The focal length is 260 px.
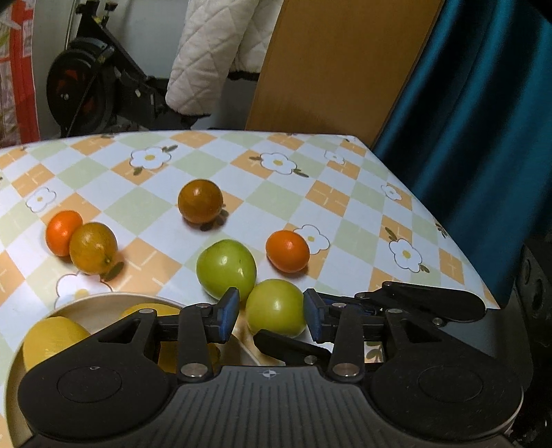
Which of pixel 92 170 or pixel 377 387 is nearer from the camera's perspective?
pixel 377 387

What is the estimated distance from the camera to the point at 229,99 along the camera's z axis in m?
1.02

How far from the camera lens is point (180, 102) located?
63.6cm

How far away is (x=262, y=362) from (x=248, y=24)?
74.2 centimetres

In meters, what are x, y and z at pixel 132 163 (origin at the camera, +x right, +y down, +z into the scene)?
(-0.176, -0.089, 0.288)

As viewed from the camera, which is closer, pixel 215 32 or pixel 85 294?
pixel 85 294

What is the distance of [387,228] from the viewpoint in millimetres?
334

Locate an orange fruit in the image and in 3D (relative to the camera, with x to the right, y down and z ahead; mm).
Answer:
(286,251), at (14, 16, 223)

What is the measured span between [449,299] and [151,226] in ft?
0.87

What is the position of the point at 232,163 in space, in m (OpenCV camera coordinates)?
(-0.052, -0.094, 0.338)

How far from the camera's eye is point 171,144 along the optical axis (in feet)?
1.11

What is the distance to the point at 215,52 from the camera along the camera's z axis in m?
0.54

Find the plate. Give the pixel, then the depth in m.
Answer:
(102,303), 0.149 m

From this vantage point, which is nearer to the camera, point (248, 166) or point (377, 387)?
point (377, 387)

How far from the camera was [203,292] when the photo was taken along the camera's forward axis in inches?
8.13

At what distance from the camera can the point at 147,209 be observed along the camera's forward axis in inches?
9.72

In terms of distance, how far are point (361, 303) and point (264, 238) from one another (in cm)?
12.4

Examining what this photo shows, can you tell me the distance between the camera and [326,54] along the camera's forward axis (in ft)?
1.44

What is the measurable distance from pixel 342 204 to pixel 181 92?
565 millimetres
